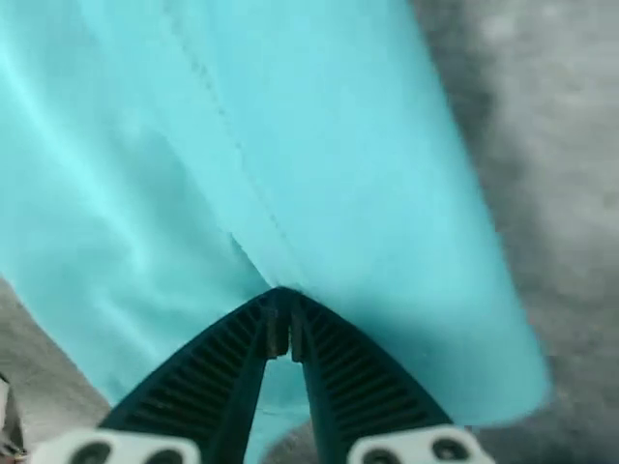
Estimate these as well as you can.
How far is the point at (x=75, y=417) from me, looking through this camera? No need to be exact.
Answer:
19 cm
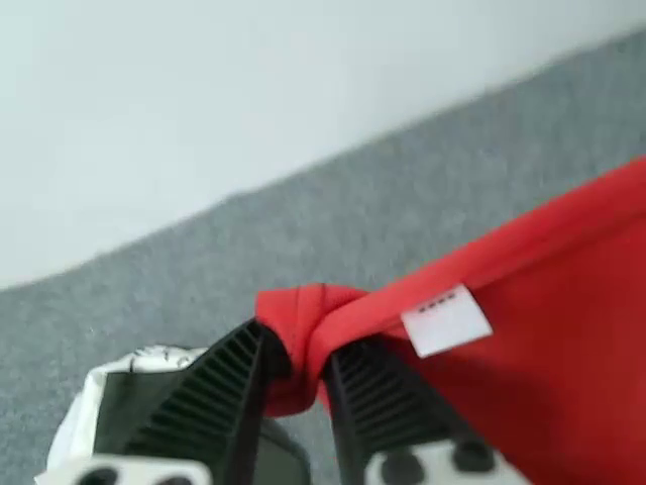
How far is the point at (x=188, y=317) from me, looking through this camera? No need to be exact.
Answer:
46 cm
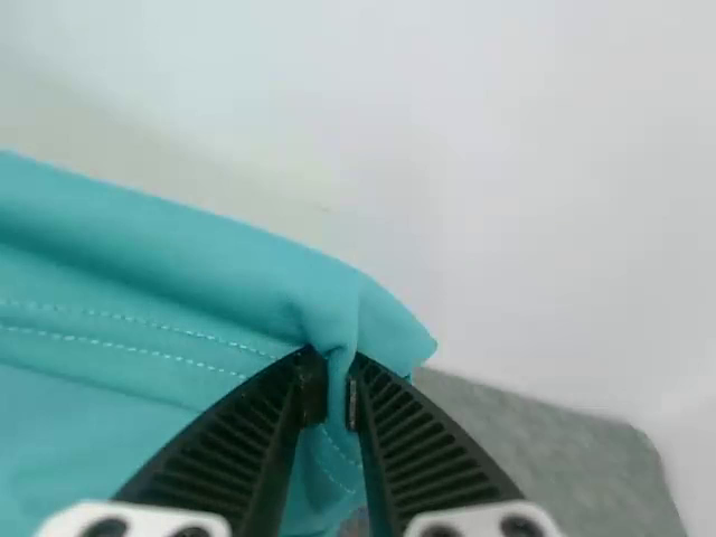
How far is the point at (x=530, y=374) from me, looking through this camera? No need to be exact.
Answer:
50 cm
